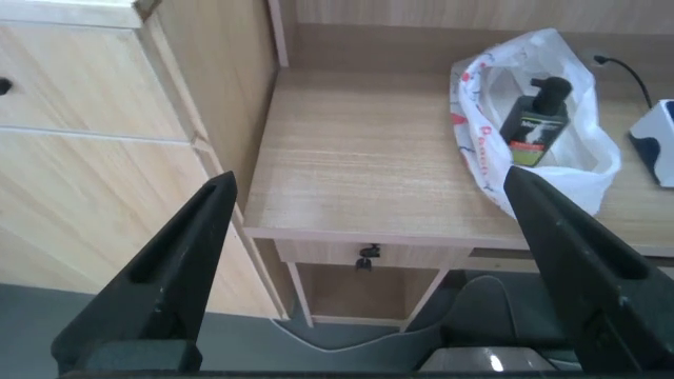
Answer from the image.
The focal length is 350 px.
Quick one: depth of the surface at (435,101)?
Roughly 0.573 m.
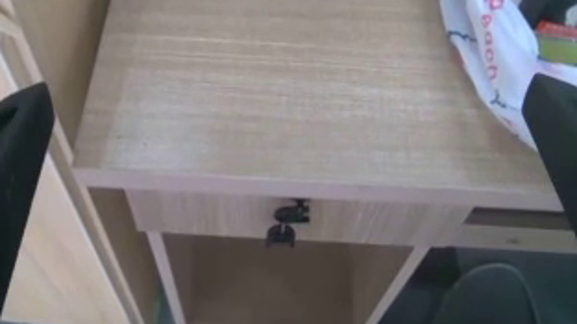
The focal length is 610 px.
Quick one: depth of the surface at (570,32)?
Roughly 0.487 m.
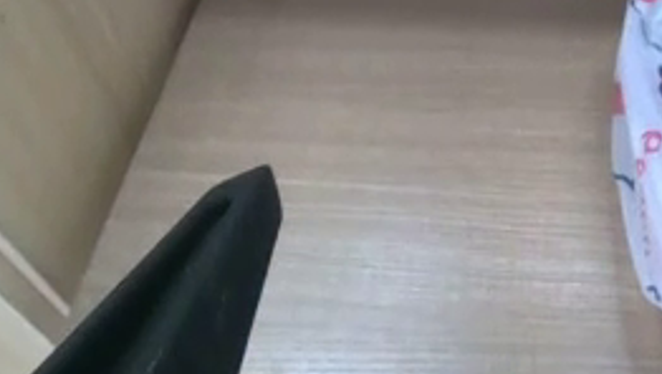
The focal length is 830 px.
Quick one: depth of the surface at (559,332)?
Roughly 0.419 m.
